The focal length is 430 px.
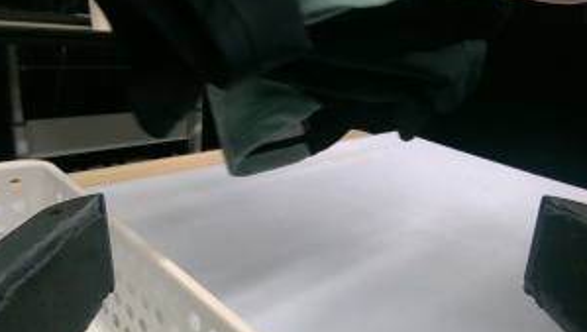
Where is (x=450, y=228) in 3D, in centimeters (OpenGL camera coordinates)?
(16.9, -6.8, -46.2)

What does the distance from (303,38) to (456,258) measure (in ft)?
1.036

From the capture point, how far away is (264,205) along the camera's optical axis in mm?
454

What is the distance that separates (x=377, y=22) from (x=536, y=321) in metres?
0.268

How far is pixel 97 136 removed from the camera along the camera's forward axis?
1.655 metres

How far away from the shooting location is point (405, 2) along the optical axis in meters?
0.189

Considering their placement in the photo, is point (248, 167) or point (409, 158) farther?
point (409, 158)

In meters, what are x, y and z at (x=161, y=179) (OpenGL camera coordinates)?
(-0.150, -0.016, -0.481)

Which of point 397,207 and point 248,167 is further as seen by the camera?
point 397,207

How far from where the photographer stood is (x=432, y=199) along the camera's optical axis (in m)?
0.533

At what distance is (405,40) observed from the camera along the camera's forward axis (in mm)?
202

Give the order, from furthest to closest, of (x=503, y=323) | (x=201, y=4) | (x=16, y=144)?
1. (x=16, y=144)
2. (x=503, y=323)
3. (x=201, y=4)

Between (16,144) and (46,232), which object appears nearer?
(46,232)

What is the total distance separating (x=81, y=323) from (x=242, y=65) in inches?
4.05

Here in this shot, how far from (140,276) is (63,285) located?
16.1 centimetres

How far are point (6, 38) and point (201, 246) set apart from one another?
0.953 metres

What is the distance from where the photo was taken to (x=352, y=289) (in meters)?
0.332

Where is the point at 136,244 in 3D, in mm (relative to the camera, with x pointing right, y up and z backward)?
(-81, -41, -216)

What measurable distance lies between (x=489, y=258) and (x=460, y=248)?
1.08 inches

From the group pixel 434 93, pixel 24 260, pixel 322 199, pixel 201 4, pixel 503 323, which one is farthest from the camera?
pixel 322 199

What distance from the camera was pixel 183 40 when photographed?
15.8cm

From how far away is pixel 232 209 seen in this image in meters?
0.438

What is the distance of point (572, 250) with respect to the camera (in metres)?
0.084
